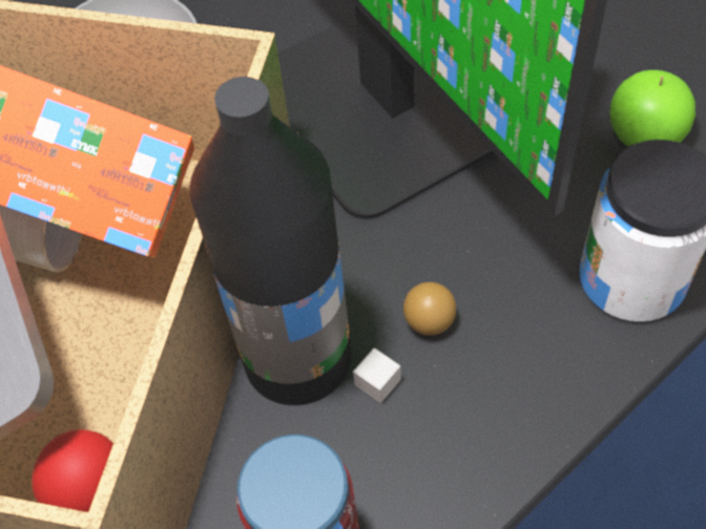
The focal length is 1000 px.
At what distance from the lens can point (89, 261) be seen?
0.876 meters

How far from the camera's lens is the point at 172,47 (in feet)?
2.648

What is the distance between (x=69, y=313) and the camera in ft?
2.784

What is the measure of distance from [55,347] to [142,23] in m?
0.273

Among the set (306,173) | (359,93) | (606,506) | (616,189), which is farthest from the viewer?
(606,506)

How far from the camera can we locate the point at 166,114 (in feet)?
2.896

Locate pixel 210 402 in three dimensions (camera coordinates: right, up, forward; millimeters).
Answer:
(-107, -104, 760)

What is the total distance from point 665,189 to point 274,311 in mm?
297

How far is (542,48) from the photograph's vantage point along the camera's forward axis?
627mm

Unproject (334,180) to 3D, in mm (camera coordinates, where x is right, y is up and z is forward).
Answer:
(-17, 76, 902)

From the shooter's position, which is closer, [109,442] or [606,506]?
[109,442]

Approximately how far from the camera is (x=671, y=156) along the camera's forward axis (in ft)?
2.425

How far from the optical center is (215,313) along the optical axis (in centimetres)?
73.8

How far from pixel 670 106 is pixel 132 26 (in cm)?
45.5

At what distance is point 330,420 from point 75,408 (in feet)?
0.667

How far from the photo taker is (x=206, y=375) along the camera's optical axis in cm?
73.8

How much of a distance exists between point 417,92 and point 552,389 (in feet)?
1.063

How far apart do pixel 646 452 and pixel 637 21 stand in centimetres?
96.8

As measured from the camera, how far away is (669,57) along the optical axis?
97.5cm

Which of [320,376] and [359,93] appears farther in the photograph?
[359,93]

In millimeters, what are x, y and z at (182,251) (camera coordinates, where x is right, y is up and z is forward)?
(-149, 11, 877)

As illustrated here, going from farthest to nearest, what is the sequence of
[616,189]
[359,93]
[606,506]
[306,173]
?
1. [606,506]
2. [359,93]
3. [616,189]
4. [306,173]
